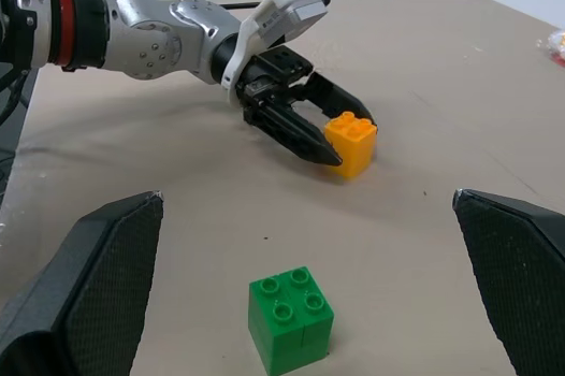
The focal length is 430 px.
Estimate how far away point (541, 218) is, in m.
0.08
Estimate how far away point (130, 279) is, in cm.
7.9
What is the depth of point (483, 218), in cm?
8.9
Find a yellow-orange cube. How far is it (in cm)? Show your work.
Pixel: (351, 136)
Opposite edges: (350, 112), (350, 177)
Span in pixels = 177 - 112 = 65 px
Actual span: about 5.1 cm
Depth = focal length * actual span / span in pixels = 430 * 5.1 / 65 = 33.7 cm
